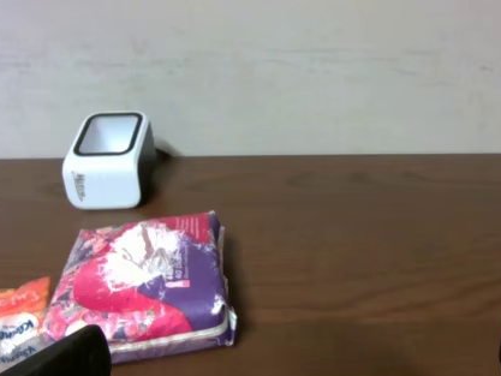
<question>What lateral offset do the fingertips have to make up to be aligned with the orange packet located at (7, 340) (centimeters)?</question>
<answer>19.6 centimeters left</answer>
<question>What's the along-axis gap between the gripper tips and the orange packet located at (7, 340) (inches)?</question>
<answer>5.1 inches</answer>
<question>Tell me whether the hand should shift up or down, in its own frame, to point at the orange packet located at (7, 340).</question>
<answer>down</answer>
